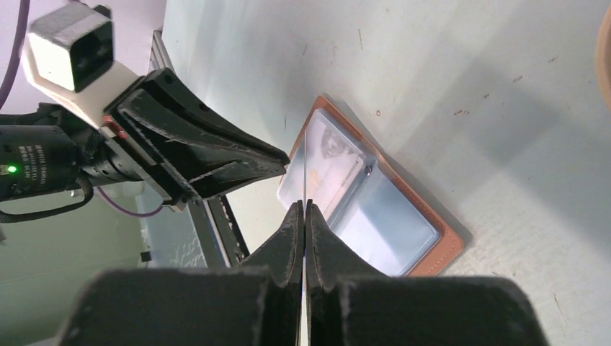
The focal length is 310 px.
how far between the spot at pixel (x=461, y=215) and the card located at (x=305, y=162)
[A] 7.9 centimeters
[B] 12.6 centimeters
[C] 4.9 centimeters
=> B
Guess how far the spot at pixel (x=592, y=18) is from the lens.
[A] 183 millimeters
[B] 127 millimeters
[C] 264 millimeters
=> B
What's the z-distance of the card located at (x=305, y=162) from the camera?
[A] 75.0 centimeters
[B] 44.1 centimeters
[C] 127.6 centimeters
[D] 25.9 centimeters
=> D
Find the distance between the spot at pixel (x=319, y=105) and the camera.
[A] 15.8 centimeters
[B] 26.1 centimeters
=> B
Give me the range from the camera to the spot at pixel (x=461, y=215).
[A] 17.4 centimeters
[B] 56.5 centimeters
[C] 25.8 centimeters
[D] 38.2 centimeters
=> A
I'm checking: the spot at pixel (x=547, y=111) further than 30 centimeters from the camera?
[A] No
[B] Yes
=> A
